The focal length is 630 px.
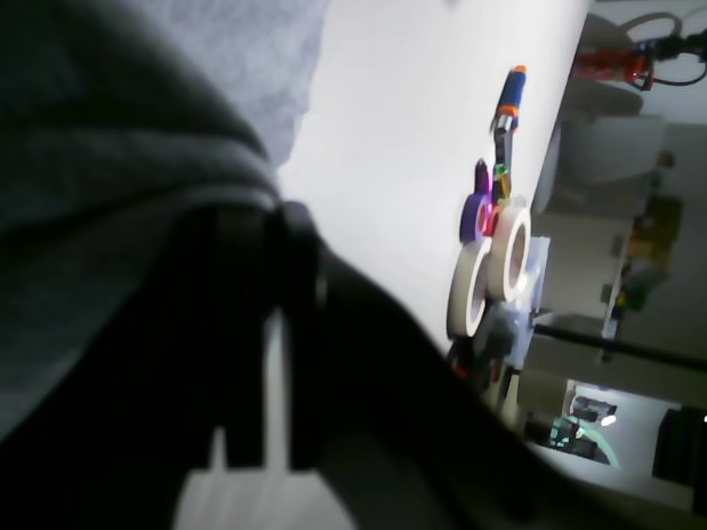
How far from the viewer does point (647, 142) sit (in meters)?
3.591

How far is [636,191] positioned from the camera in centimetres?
370.6

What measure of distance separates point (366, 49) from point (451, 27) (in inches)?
7.05

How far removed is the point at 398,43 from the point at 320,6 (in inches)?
5.18

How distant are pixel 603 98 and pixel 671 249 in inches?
42.07

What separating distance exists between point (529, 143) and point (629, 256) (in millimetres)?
3314

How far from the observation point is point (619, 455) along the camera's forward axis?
4.670 m

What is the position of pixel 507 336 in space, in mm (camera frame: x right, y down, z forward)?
(190, 92, 822)

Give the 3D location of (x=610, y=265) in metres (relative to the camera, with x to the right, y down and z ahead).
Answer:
(1.477, 0.012, 3.913)

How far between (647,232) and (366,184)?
391.2 centimetres

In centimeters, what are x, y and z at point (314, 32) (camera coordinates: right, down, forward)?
(-1.9, -10.6, 29.1)

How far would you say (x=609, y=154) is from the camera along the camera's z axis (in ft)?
11.998

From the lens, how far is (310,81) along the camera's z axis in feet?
0.982

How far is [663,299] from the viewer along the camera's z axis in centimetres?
417.3

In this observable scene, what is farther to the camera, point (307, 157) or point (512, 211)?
point (512, 211)

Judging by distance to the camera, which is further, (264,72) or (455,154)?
(455,154)

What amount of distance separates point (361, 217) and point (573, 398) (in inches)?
190.81

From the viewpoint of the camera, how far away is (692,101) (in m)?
3.553

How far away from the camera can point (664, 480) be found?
454.0 centimetres

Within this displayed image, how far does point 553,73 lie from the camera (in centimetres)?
109.5
